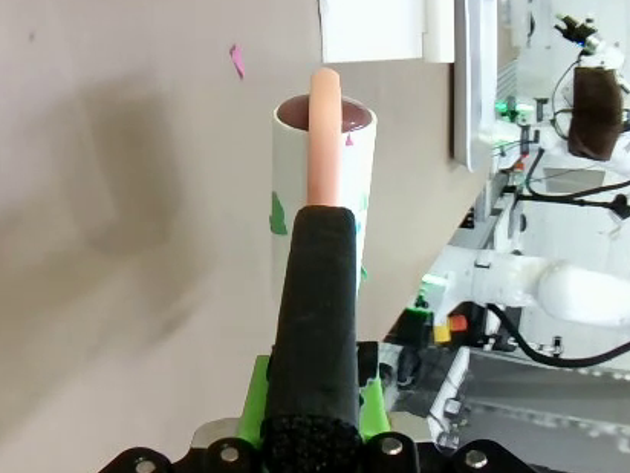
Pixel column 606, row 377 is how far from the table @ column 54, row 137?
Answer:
191.3 inches.
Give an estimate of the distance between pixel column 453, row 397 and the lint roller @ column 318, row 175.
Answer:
53.0 inches.
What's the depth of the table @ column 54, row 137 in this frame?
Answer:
8.4 inches.
